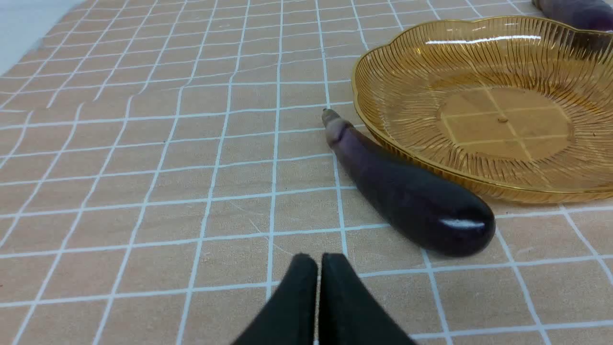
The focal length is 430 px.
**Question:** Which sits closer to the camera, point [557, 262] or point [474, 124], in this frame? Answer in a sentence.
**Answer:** Point [557, 262] sits closer.

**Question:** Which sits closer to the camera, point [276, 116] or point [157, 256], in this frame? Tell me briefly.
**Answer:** Point [157, 256], by the look of it.

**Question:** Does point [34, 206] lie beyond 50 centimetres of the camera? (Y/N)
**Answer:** N

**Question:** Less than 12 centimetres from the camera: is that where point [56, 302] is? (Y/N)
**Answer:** N

